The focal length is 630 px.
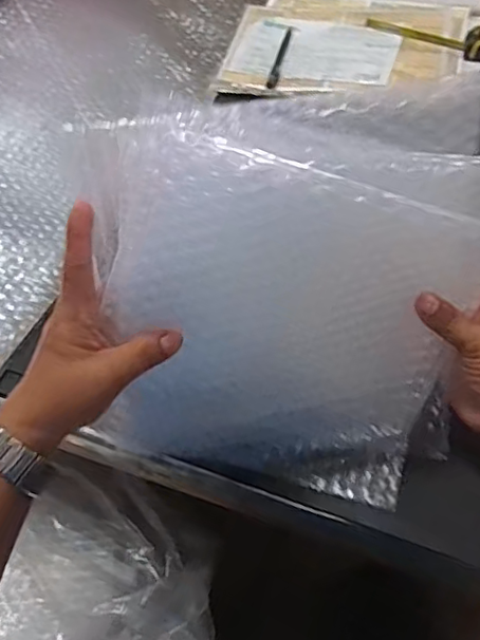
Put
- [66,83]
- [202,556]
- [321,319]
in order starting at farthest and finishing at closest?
1. [66,83]
2. [202,556]
3. [321,319]

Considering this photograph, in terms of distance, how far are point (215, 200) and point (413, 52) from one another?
63.4 centimetres

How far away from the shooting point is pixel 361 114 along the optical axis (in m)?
0.370

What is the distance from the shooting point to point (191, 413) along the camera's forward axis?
45.7 cm

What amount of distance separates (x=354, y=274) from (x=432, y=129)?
3.93 inches

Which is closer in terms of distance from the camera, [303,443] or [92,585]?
[303,443]

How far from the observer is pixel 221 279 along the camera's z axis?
390 mm

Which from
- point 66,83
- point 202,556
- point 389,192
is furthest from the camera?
point 66,83

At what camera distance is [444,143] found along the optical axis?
0.389 m

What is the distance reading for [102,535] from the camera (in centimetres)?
61.4

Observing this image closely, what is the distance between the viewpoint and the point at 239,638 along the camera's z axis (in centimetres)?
94.7

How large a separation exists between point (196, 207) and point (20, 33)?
1.978 feet

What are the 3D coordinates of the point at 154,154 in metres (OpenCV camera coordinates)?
(-0.045, -0.087, 0.333)

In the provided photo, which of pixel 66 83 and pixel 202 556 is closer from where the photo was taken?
pixel 202 556

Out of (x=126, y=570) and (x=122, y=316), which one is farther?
(x=126, y=570)

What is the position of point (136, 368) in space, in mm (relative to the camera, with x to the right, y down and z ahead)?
(-63, 30, 389)

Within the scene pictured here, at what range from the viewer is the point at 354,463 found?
1.562ft

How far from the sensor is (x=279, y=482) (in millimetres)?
482

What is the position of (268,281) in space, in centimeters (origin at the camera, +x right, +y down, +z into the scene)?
(1.8, -2.4, 40.2)

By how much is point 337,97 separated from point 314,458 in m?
0.260

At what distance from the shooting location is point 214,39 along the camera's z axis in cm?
89.9

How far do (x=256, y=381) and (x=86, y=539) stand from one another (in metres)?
0.283
